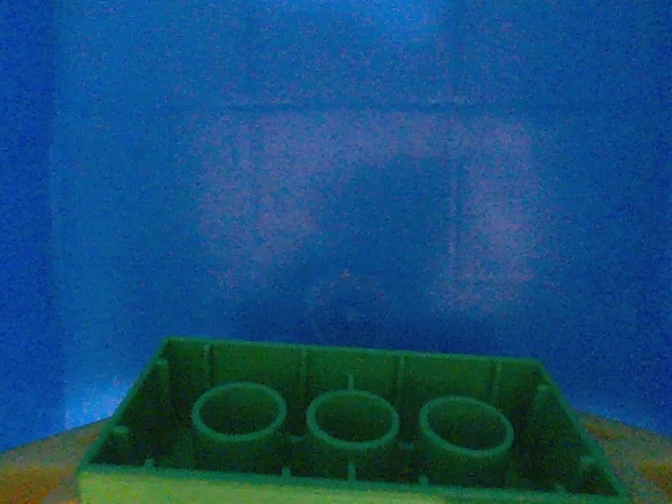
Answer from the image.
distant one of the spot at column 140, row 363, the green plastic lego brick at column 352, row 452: the spot at column 140, row 363
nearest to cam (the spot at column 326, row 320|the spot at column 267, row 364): the spot at column 267, row 364
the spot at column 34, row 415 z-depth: 10.5 centimetres
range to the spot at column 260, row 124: 10.7 centimetres
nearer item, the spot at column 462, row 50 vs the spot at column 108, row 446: the spot at column 108, row 446
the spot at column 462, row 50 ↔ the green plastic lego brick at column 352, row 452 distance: 7.8 centimetres
